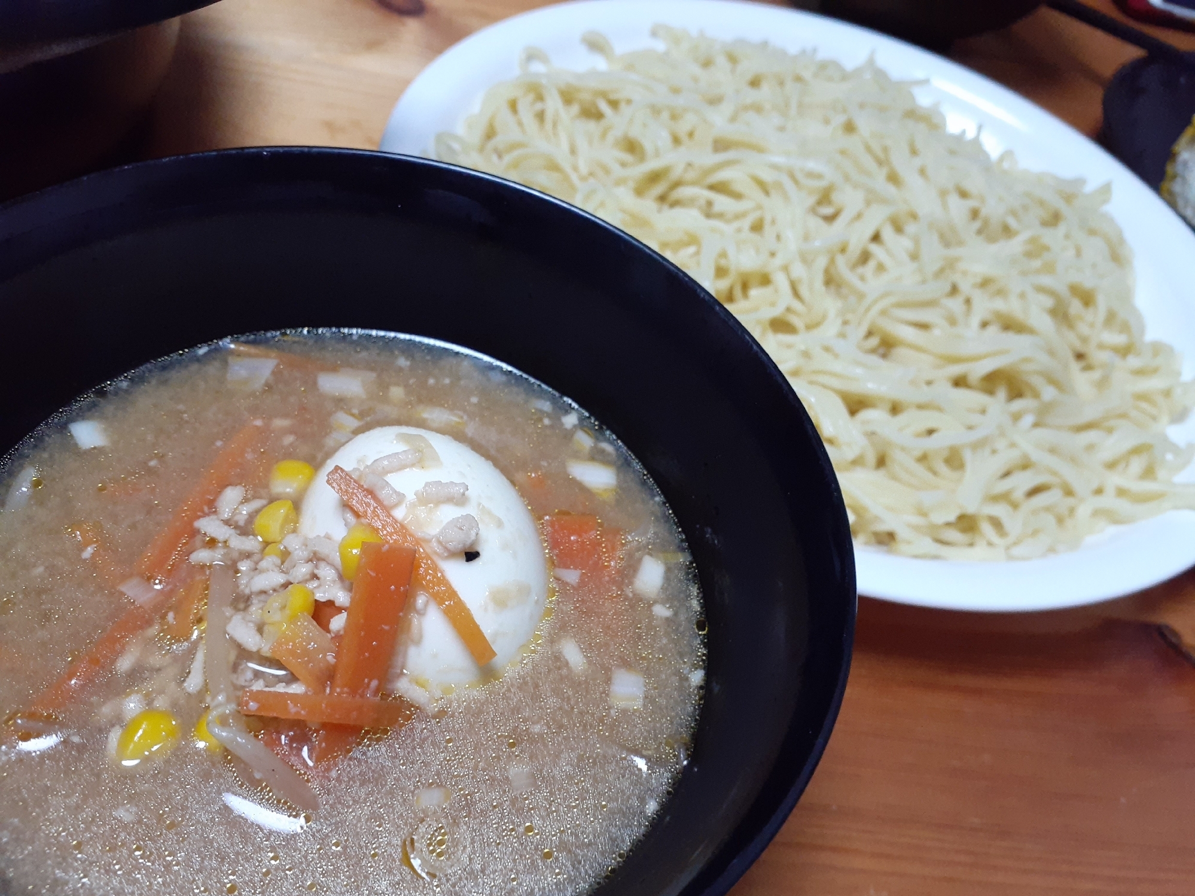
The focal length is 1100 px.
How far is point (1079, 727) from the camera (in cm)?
24.3
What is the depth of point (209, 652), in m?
0.202
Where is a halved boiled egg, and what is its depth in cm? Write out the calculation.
Position in the image: (445, 536)
Edges: (378, 429), (517, 654)
Apparent size = √((517 - 378)² + (654 - 429)²) = 264 px
Real size ≈ 5.2 cm
Distance = focal length · real size / apparent size = 1100 · 5.2 / 264 = 21.7 cm
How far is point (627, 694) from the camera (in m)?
0.212
